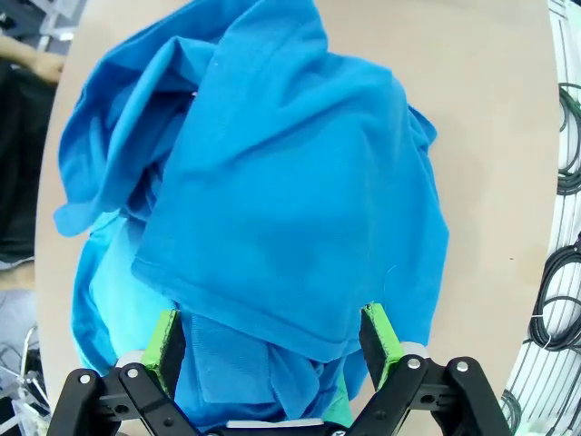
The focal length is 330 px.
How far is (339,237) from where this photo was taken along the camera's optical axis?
16.7cm

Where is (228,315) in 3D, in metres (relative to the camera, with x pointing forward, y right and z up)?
(0.165, -0.032, -0.050)

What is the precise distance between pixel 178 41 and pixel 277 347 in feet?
0.542

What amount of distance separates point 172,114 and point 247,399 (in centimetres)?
16.8

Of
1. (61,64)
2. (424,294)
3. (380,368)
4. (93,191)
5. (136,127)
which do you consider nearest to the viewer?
(380,368)

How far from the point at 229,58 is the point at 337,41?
0.622 feet

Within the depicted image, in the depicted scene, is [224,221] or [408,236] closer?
[224,221]

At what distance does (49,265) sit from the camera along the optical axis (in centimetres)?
32.6

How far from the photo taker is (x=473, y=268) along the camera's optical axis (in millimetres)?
286

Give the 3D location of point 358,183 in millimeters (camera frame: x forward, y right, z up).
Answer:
(163, 35, 19)

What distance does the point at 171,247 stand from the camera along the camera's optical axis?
6.70 inches

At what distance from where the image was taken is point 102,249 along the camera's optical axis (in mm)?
291

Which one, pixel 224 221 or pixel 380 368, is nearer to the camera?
pixel 380 368

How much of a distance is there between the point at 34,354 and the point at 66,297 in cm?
167.0

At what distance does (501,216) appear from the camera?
280mm

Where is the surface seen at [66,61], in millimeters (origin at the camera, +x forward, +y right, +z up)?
(311, -280, 199)

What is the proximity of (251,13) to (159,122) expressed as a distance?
0.079 m

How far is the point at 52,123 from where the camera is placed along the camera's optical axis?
1.038 ft

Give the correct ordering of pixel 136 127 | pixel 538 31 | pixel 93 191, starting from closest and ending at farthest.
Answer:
pixel 136 127 → pixel 93 191 → pixel 538 31

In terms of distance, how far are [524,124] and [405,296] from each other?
0.230 m

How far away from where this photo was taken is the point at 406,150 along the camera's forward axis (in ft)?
0.636

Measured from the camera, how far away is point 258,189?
161mm
